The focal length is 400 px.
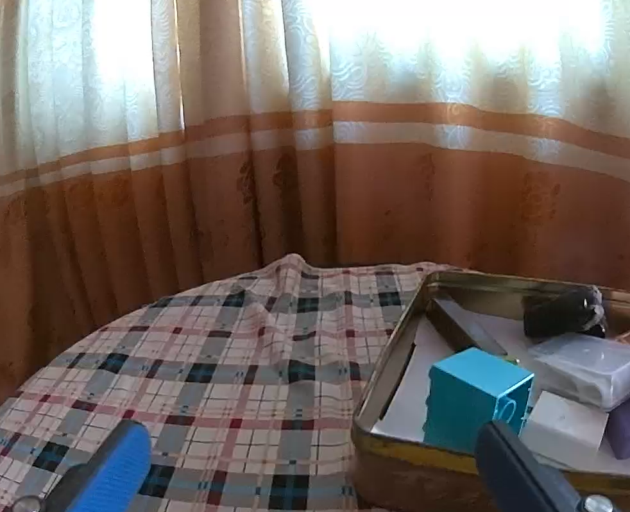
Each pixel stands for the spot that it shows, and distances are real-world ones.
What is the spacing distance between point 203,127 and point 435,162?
0.395 meters

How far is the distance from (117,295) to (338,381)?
0.870 metres

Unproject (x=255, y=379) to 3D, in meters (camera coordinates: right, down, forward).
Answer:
(-0.045, 0.092, 0.282)

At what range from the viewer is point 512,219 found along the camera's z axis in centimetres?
53.7

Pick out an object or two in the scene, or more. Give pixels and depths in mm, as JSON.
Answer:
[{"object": "plaid tablecloth", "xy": [221, 386], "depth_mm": 275}, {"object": "gold tin tray", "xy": [441, 488], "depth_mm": 148}]

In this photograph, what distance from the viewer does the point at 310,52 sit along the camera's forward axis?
57.1 cm

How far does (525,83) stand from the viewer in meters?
0.462

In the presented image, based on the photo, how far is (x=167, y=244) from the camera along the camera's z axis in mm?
827

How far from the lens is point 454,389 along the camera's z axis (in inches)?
6.28

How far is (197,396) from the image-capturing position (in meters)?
0.264

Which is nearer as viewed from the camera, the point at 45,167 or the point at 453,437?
the point at 453,437

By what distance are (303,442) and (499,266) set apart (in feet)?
1.544

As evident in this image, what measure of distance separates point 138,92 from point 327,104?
428mm

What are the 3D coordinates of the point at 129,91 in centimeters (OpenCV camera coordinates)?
(-39.5, -37.1, 73.6)

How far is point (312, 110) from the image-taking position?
60.1 cm

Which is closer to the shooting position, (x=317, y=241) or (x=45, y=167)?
(x=317, y=241)

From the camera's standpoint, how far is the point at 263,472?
0.649 feet

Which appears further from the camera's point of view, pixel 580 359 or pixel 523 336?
pixel 523 336
